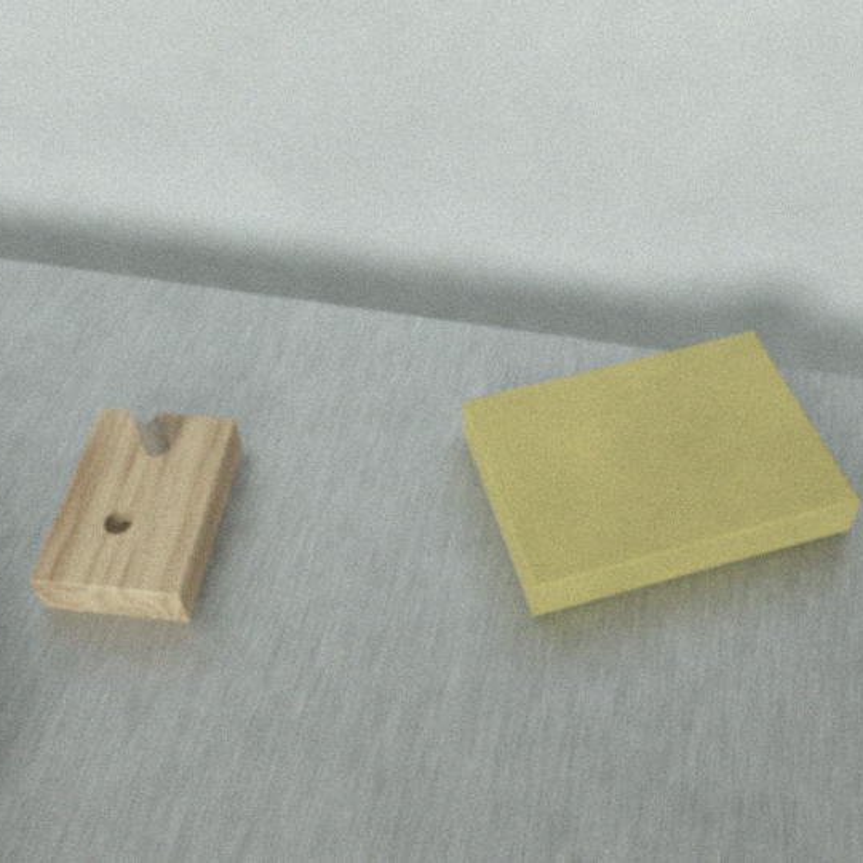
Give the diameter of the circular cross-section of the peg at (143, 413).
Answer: around 0.8 cm
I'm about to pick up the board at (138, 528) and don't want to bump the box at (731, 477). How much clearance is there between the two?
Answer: around 7.1 cm
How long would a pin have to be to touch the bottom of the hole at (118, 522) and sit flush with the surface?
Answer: around 0.6 cm
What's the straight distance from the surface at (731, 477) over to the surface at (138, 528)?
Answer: around 17.3 cm
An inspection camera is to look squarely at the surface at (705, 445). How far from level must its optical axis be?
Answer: around 90 degrees
